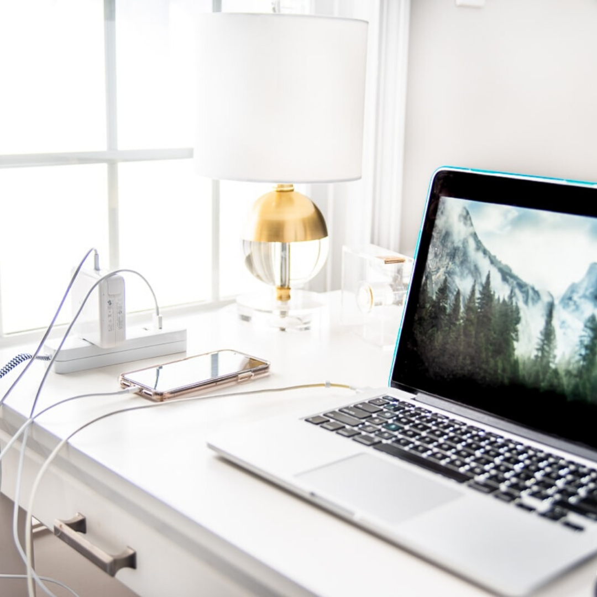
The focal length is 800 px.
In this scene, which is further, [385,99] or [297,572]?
[385,99]

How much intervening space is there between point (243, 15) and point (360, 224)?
69 cm

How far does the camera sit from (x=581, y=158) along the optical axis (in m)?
1.43

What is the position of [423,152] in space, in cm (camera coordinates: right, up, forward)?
(27, 31, 172)

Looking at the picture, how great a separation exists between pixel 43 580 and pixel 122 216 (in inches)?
30.4

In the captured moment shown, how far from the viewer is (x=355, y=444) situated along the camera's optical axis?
777mm

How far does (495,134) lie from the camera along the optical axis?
61.7 inches

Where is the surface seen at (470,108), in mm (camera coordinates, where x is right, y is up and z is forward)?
(345, 383, 1604)

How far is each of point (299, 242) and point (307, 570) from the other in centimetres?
78

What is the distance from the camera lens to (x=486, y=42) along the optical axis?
1.55m

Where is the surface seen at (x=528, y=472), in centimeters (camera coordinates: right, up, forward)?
(20, -15, 71)

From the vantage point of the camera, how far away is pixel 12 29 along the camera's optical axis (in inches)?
54.6

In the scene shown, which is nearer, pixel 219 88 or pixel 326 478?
pixel 326 478

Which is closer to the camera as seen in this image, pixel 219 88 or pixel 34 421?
pixel 34 421

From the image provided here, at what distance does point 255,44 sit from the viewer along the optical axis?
1.16 metres

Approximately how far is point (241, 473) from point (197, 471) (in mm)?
42

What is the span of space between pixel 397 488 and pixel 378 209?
115 cm

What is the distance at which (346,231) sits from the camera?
1.79 metres

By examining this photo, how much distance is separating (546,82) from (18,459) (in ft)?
3.64

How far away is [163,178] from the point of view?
179 centimetres

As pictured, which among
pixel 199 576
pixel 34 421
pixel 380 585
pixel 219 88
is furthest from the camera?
pixel 219 88

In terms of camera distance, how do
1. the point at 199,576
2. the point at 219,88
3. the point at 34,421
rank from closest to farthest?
the point at 199,576 → the point at 34,421 → the point at 219,88

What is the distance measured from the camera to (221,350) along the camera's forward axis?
1126 mm
